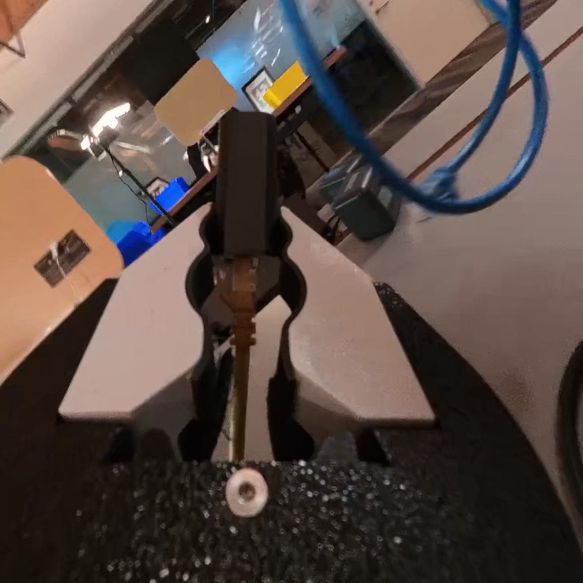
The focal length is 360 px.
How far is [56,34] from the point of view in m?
2.86

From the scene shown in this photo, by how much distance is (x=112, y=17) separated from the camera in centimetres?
291.4

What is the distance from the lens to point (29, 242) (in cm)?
41.3

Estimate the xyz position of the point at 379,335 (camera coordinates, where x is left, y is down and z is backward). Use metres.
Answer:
(-0.019, 0.009, -0.083)

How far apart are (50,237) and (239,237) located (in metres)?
0.43

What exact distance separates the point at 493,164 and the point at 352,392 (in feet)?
1.21

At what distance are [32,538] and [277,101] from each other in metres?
2.10

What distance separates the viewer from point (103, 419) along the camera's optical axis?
0.201ft

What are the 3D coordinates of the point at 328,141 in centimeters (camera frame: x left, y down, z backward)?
(-41.0, -170.7, -392.6)

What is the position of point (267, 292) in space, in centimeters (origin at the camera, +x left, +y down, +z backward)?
(4.1, -0.2, -57.2)

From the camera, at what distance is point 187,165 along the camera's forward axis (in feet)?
11.85

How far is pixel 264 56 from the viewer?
3.41 meters

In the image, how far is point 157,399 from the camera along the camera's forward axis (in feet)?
0.21

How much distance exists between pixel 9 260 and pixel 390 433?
0.52 meters

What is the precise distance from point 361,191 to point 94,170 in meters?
3.94

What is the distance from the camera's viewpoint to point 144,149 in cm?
348.2

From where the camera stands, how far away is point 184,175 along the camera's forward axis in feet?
11.91
